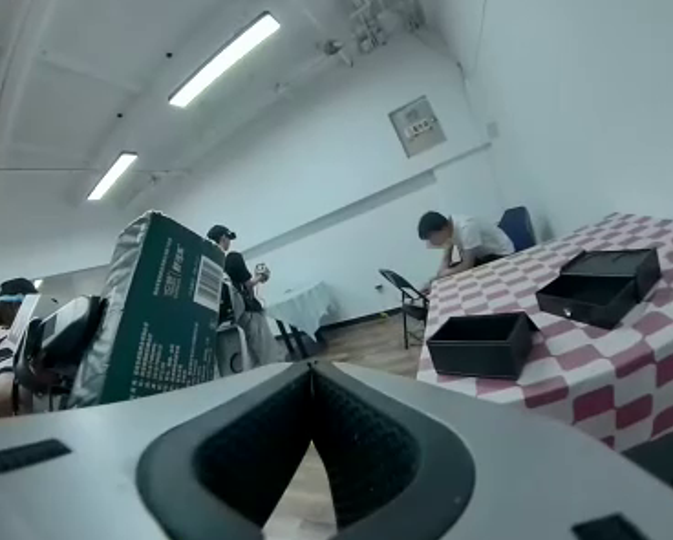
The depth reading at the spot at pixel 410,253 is 10 feet.
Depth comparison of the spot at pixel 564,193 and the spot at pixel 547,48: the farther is the spot at pixel 564,193.
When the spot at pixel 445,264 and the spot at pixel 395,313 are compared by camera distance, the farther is the spot at pixel 395,313.
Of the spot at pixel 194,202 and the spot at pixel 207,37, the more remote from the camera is the spot at pixel 194,202.
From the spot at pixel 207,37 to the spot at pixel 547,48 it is 9 feet.
